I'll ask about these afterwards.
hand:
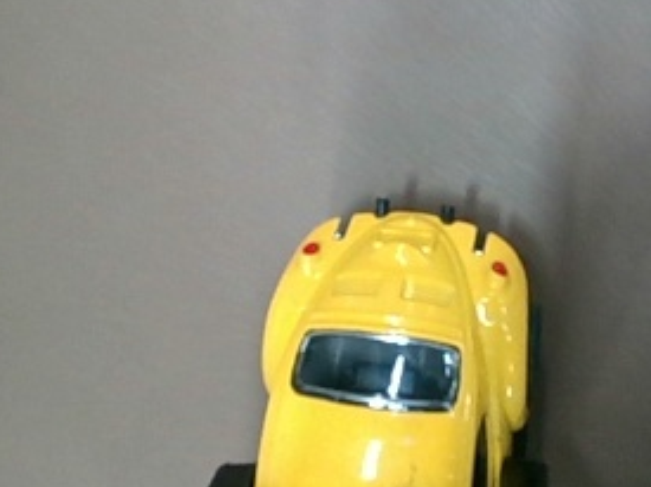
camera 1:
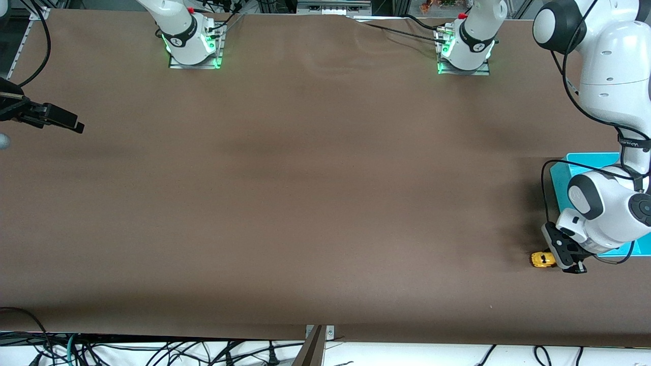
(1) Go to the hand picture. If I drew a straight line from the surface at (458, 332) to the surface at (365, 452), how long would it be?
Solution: Around 2.3 centimetres
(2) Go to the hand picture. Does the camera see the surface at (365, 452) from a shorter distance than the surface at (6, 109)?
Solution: Yes
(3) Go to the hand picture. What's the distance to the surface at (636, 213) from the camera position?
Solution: Around 15.3 centimetres
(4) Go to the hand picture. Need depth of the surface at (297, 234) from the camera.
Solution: Around 17.2 centimetres
